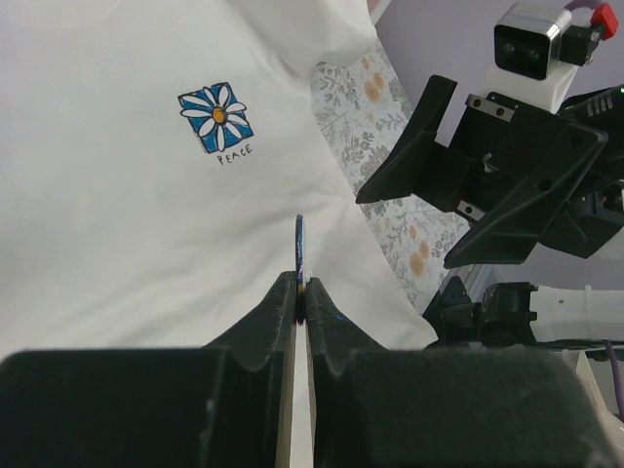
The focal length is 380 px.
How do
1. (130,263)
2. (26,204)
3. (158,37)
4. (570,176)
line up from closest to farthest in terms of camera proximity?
(570,176)
(26,204)
(130,263)
(158,37)

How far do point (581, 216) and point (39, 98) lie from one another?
1.582ft

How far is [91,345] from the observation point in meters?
0.295

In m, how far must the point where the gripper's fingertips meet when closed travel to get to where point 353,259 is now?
0.375

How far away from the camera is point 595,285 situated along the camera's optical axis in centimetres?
76.7

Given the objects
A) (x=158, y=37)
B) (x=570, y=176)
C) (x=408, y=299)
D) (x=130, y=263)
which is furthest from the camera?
(x=408, y=299)

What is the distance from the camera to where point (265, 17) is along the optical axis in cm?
47.0

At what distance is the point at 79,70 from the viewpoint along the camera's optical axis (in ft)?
1.106

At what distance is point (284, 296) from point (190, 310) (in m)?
0.262

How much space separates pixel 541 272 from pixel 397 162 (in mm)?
686

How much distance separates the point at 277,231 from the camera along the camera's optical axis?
444 millimetres

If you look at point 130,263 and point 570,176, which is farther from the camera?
point 130,263

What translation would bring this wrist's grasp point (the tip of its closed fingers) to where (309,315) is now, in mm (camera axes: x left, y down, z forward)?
(-3, 3, -48)

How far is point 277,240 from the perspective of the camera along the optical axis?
1.446 ft

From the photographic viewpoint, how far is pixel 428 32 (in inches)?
27.28

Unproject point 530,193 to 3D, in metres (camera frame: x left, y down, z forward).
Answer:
(-0.150, -0.029, 0.251)

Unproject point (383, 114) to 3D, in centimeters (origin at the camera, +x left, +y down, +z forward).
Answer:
(-13.8, -21.4, 66.3)

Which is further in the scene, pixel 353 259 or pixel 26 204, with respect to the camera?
pixel 353 259

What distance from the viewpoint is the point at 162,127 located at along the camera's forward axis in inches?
14.92

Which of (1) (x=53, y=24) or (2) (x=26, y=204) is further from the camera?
(1) (x=53, y=24)

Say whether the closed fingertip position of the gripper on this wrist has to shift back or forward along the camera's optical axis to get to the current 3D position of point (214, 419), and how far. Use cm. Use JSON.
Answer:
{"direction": "back", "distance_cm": 11.1}

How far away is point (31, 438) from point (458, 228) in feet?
2.612

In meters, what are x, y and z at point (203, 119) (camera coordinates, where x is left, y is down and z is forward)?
(0.109, -0.128, 0.413)

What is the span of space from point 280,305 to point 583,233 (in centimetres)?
36.4

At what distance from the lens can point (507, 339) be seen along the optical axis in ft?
1.733

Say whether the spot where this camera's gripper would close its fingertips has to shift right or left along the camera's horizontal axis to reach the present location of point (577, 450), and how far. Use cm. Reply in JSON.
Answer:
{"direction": "right", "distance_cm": 2.2}
